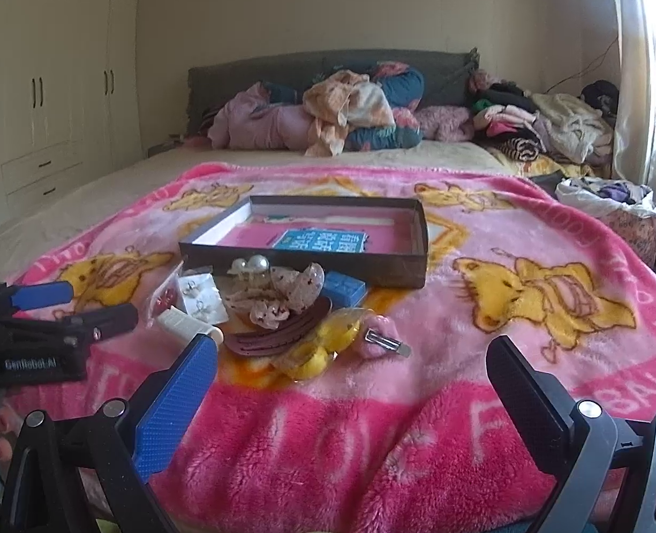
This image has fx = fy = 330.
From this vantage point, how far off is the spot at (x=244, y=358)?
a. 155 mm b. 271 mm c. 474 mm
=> b
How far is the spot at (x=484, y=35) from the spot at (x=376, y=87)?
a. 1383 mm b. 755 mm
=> a
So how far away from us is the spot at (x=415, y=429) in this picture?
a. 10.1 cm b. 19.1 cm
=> b
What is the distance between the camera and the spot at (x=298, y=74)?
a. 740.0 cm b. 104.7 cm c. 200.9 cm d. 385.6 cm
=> c
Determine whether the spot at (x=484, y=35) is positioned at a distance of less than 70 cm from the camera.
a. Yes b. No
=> b
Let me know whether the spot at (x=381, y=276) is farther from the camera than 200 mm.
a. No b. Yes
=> b
